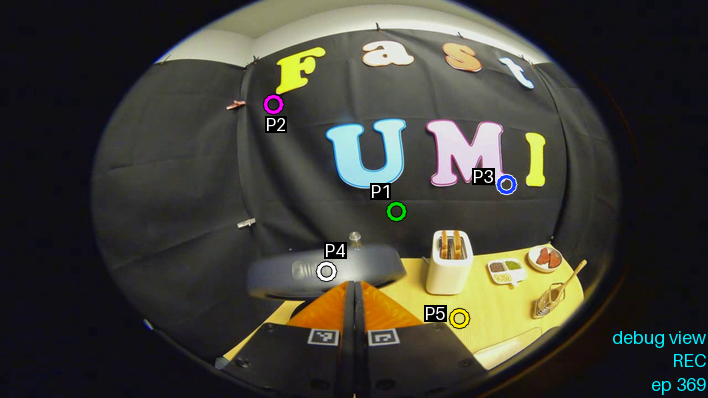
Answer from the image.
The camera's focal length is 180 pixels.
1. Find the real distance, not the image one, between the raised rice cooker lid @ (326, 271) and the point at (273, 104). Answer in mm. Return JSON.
{"value_mm": 961}
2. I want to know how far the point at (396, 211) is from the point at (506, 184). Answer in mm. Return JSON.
{"value_mm": 540}
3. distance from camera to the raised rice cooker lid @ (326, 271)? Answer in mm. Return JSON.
{"value_mm": 155}
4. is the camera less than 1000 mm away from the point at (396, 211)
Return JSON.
{"value": true}
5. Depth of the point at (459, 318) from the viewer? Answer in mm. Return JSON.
{"value_mm": 332}
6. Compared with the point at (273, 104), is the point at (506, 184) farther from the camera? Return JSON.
{"value": false}
